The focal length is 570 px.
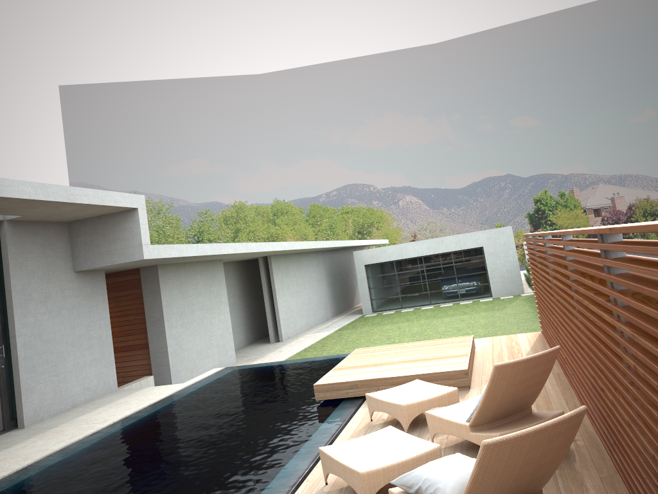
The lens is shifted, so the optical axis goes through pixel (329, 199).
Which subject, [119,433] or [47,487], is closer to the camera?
[47,487]

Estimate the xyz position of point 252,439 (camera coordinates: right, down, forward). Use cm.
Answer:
(-85, 266, 631)

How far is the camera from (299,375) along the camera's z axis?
9.61m

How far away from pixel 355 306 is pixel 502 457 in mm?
27133

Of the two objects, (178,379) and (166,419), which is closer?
(166,419)

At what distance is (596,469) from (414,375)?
10.2 feet

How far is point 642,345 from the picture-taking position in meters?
2.55

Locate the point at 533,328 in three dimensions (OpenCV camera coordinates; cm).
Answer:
(510, 322, 1419)

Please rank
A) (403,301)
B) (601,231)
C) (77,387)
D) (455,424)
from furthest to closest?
(403,301), (77,387), (455,424), (601,231)

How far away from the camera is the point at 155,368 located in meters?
12.9

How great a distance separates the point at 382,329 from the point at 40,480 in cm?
1359

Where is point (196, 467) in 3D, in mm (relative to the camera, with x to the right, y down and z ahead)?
(-1313, 2662, 5646)

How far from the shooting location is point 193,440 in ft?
21.8

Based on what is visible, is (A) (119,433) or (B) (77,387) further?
(B) (77,387)

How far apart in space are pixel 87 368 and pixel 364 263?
15805mm

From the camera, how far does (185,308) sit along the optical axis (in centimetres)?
1386

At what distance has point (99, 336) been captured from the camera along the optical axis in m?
10.8

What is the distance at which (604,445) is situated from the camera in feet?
14.8

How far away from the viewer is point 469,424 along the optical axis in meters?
4.67

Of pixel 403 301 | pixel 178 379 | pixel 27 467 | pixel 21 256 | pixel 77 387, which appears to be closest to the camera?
pixel 27 467

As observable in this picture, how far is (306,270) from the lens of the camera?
23206mm

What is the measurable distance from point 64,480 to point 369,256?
19.5 metres

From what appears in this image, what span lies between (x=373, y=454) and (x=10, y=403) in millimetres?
7060
